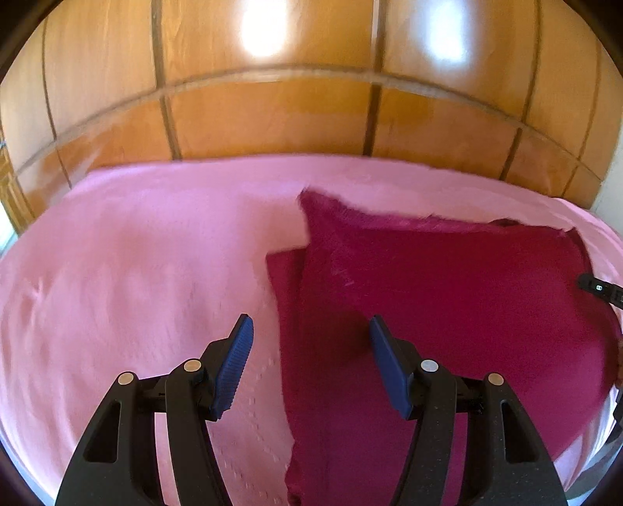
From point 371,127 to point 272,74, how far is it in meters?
0.212

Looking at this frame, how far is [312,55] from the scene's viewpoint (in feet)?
1.000

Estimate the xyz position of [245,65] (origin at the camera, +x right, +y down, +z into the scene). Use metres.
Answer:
(-0.116, -0.347, 0.310)

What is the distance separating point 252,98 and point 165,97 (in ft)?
0.604

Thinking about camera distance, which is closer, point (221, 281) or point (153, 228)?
point (221, 281)

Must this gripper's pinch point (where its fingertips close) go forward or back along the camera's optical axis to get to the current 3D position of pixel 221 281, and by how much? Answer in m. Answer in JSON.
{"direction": "forward", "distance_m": 0.090}

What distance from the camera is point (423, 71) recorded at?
0.310 metres

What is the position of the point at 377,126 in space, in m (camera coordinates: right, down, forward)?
(0.128, -0.258, 0.399)

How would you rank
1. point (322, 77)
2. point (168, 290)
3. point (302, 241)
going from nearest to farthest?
point (168, 290) → point (302, 241) → point (322, 77)

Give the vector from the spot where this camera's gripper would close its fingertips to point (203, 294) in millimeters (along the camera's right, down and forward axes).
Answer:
(-101, -3, 80)

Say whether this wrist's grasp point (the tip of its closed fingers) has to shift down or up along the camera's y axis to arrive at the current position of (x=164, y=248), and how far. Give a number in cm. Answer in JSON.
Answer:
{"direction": "up", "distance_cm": 4.9}

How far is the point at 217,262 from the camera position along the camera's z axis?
23.5cm

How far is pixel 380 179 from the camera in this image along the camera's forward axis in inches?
13.90

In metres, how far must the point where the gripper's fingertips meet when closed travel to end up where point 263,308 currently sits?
0.083

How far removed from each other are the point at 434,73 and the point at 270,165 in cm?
36.9

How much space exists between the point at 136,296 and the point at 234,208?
162 mm

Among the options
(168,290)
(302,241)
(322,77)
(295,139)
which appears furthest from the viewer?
(295,139)

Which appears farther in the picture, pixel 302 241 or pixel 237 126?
pixel 237 126

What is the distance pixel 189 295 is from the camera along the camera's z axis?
0.686ft

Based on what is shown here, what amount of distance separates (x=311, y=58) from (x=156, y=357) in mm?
479

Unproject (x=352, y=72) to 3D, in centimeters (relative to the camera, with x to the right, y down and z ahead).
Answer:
(7.4, -33.5, 32.7)

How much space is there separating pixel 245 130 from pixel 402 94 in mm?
307

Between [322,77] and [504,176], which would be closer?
[322,77]

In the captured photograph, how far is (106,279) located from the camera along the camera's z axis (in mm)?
213

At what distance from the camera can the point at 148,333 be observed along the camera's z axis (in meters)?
0.180

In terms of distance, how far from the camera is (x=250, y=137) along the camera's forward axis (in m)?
0.413

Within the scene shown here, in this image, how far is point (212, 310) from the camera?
0.201 meters
